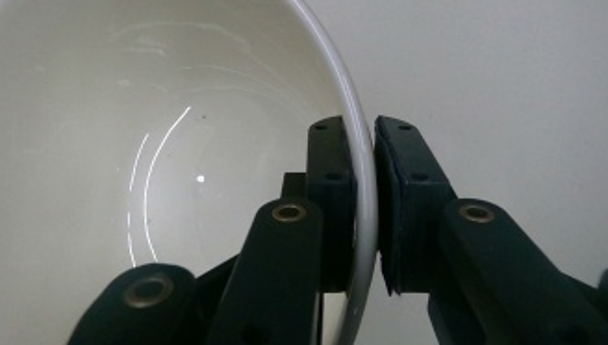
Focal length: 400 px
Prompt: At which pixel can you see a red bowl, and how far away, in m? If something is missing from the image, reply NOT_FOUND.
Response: NOT_FOUND

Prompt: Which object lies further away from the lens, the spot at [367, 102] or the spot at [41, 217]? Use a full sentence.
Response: Out of the spot at [367, 102] and the spot at [41, 217], the one further from the camera is the spot at [367, 102].

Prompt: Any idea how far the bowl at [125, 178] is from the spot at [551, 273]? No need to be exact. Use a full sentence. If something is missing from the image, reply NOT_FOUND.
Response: A straight line from the bowl at [125, 178] to the spot at [551, 273] would be 0.17 meters long.

